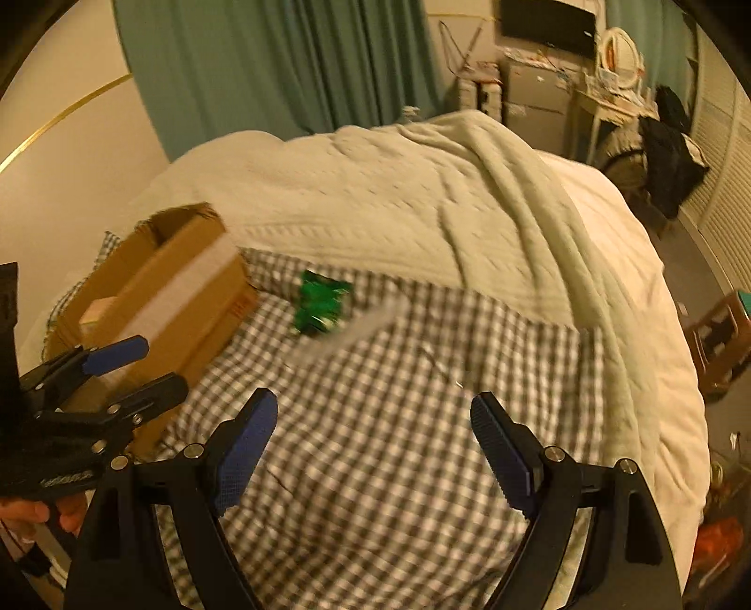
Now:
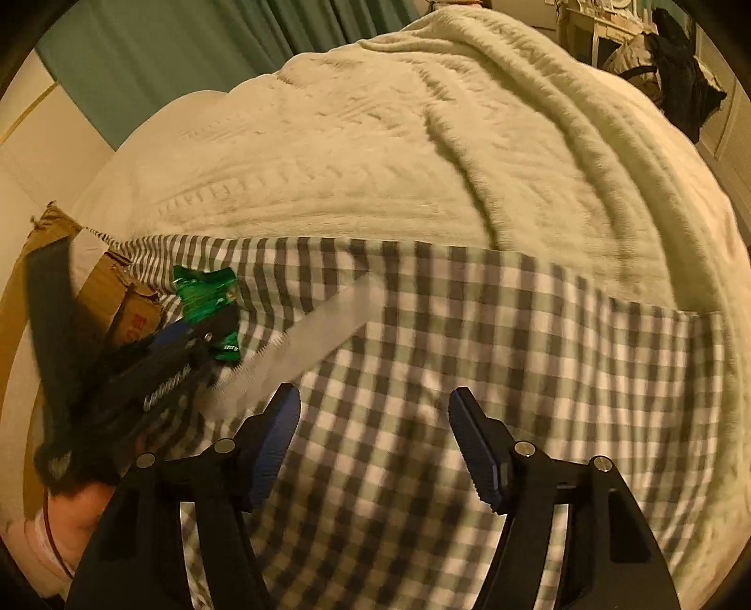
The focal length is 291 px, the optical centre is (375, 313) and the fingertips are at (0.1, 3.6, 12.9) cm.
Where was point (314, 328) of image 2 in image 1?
[368, 319]
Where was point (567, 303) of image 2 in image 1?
[496, 315]
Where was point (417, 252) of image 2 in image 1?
[427, 287]
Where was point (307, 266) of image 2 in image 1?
[369, 286]
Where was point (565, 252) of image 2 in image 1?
[501, 294]
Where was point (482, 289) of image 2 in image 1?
[456, 306]
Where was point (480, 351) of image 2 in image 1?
[452, 334]
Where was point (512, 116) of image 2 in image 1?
[489, 215]
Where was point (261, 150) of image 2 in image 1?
[335, 211]
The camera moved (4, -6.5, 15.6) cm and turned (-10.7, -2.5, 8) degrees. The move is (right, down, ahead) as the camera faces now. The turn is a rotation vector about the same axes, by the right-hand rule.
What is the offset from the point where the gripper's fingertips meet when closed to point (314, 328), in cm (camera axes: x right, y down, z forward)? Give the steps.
In image 1: (368, 319)
Lens distortion: small
With the camera's turn undone = (368, 319) rotated by (10.7, 2.5, -8) degrees = (378, 264)
Disparity in x = 378 - 314 = 64 px
Pixels from centre = 378 - 375 = 3 px
Depth = (focal length * move right - pixels from centre * move ahead) / disparity = (291 * 4 - 3 * 15.6) / 64 = (1164 - 46.8) / 64 = 1117.2 / 64 = 17.5 cm
Right of the camera = (x - centre x) * depth / focal length = (314 - 375) * 17.5 / 291 = -3.7 cm
Down from the camera = (y - centre y) * depth / focal length = (328 - 313) * 17.5 / 291 = 0.9 cm
From the fingertips = (right, down, depth) - fingertips = (-3.7, 0.9, 17.5) - (0.1, 3.6, 12.9) = (-3.8, -2.7, 4.6) cm
Would the fingertips close on that exact spot? no
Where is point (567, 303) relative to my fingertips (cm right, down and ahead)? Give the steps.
In image 1: (496, 315)
Lens distortion: noticeable, but triangulation still works here
With the camera's turn undone = (496, 315) rotated by (10.7, 2.5, -8) degrees = (509, 241)
Disparity in y = 241 - 303 = -62 px
Pixels from centre = 241 - 313 = -72 px
Depth = (focal length * move down - pixels from centre * move ahead) / disparity = (291 * (-6.5) - (-72) * 15.6) / (-62) = (-1891.5 - (-1123.2)) / (-62) = -768.3 / (-62) = 12.4 cm
Right of the camera ~ 9.8 cm
Down from the camera ~ -0.5 cm
From the fingertips = (right, down, depth) - fingertips = (9.8, -0.5, 12.4) - (0.1, 3.6, 12.9) = (9.7, -4.1, -0.5) cm
Would the fingertips close on that exact spot? no
